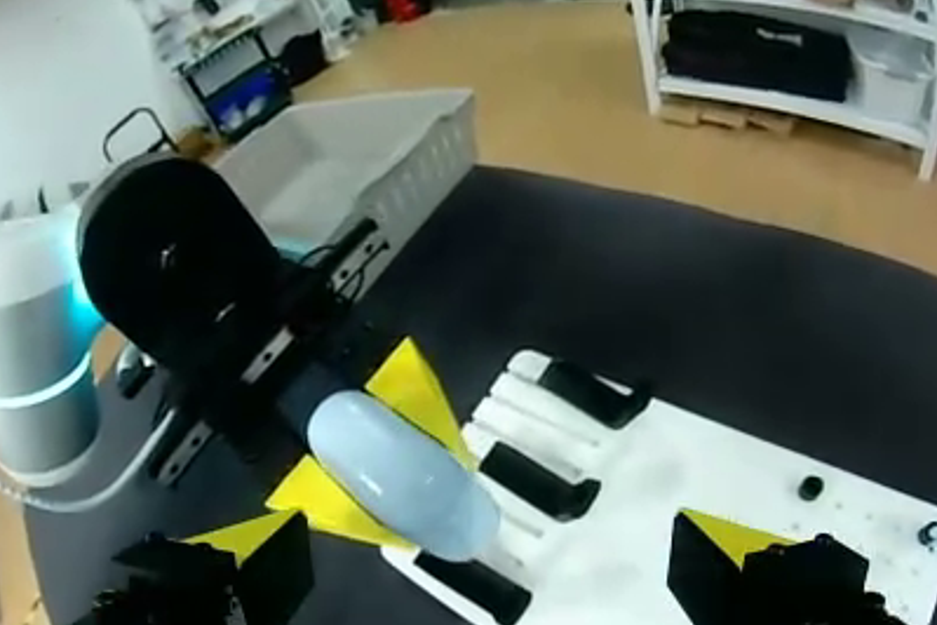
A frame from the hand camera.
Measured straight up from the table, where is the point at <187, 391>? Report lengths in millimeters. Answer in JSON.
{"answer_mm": 163}
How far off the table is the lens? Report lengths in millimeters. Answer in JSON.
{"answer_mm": 262}
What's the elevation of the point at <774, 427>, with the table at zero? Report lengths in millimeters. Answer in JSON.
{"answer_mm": 0}
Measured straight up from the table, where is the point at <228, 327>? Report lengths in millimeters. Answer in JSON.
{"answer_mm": 164}
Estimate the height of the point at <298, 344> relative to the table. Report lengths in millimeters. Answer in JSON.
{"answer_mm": 142}
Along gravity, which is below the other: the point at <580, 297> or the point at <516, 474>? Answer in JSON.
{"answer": "point at <580, 297>"}
